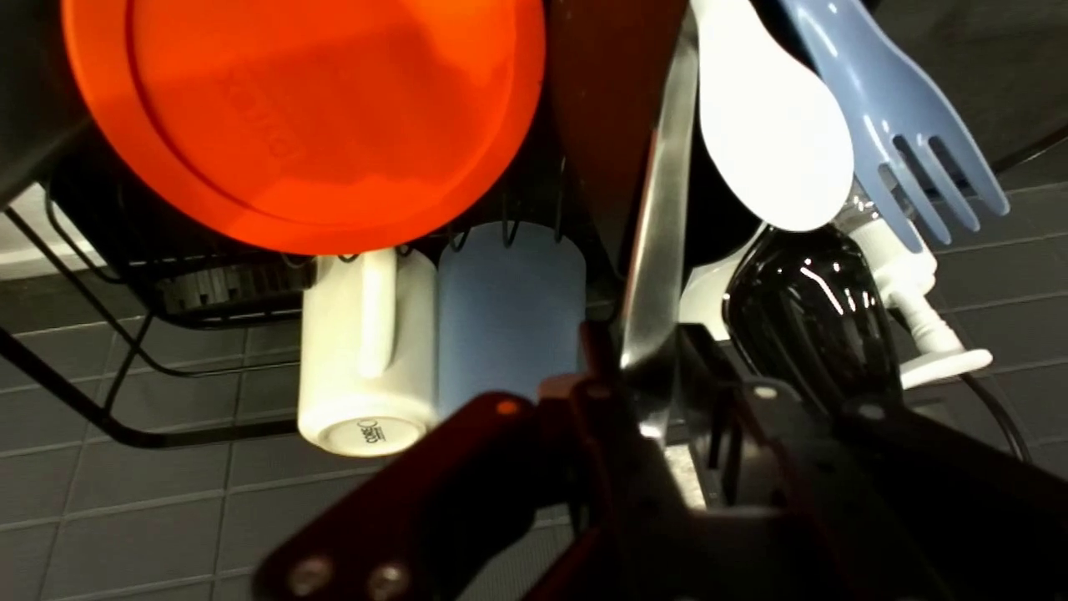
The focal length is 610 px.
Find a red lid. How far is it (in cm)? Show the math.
Location: (317, 119)
Endpoints: (100, 127), (528, 127)
Size in pixels = 528 - 100 = 428 px
Physical size ≈ 14.9 cm
Distance from the camera = focal length * physical size / size in pixels = 610 * 14.9 / 428 = 21.2 cm
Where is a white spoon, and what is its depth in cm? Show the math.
Location: (773, 122)
Endpoints: (704, 140), (819, 80)
Size in pixels = sqrt((819 - 704)^2 + (140 - 80)^2) = 130 px
Physical size ≈ 3.2 cm
Distance from the camera = focal length * physical size / size in pixels = 610 * 3.2 / 130 = 15.0 cm
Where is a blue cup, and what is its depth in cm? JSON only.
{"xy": [510, 289], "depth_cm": 31.2}
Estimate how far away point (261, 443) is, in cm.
37.9
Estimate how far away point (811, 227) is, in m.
0.15
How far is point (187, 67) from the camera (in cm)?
20.5
